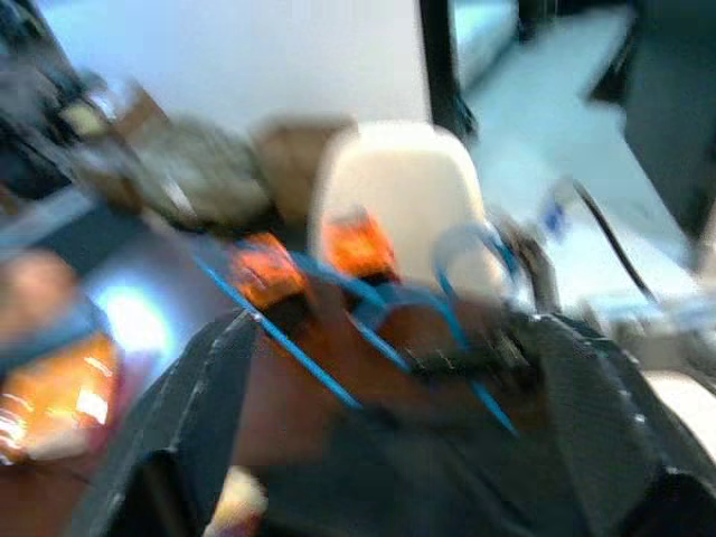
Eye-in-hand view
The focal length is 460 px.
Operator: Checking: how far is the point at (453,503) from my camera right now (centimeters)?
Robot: ~34.0 centimeters
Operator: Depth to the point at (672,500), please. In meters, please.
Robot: ~0.066 meters
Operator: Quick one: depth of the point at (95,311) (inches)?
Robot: ~26.4 inches
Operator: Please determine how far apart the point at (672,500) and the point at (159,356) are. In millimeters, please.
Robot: ~586 millimeters
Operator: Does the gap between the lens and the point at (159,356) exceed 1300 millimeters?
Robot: no
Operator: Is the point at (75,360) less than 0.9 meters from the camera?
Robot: yes
